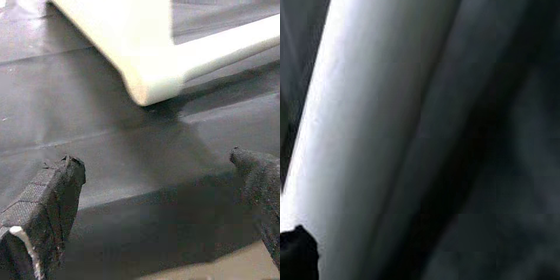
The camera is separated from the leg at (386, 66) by 0.121 m.
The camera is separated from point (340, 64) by 0.122 m.
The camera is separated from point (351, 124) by 0.126 m.
